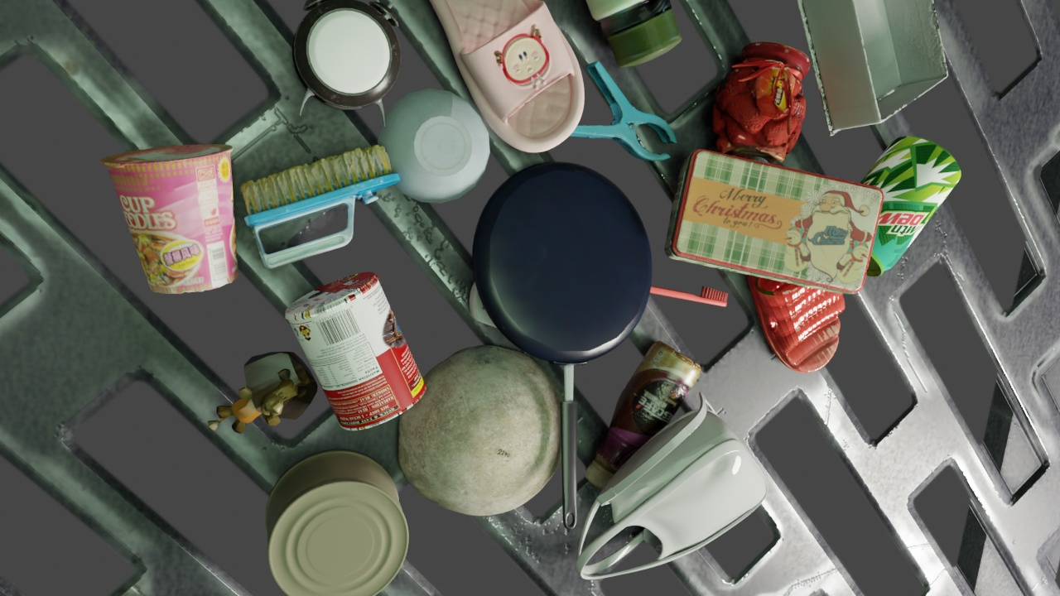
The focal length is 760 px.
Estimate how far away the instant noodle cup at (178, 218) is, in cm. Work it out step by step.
Edge pixels: (170, 145), (170, 293)
Actual size parallel to the image plane ≈ 12.1 cm
Size in pixels = 293 - 145 = 148 px
Distance = focal length · actual size / size in pixels = 760 · 12.1 / 148 = 62.1 cm
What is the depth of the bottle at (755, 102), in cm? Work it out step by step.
Edge pixels: (767, 41), (767, 162)
Actual size parallel to the image plane ≈ 12.2 cm
Size in pixels = 162 - 41 = 121 px
Distance = focal length · actual size / size in pixels = 760 · 12.2 / 121 = 76.6 cm
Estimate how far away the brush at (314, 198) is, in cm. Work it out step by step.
Edge pixels: (245, 224), (399, 177)
Actual size parallel to the image plane ≈ 14.1 cm
Size in pixels = √((399 - 245)² + (224 - 177)²) = 161 px
Distance = focal length · actual size / size in pixels = 760 · 14.1 / 161 = 66.6 cm
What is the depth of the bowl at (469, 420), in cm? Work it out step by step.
Edge pixels: (479, 345), (479, 516)
Actual size parallel to the image plane ≈ 16.9 cm
Size in pixels = 516 - 345 = 171 px
Distance = focal length · actual size / size in pixels = 760 · 16.9 / 171 = 75.1 cm
